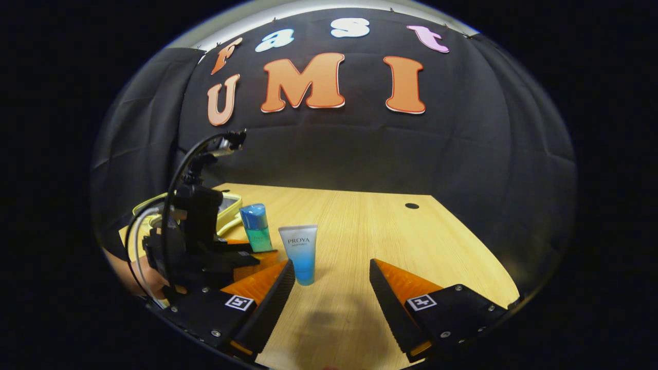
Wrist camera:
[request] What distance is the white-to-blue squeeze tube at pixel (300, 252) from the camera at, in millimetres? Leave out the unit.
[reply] 197
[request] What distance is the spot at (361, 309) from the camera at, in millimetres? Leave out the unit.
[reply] 179
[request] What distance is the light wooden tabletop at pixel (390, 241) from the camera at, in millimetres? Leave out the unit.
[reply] 351
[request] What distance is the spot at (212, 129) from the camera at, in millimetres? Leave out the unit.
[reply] 654
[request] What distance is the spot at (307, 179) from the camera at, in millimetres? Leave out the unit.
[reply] 701
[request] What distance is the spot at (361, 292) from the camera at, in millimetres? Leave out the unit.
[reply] 215
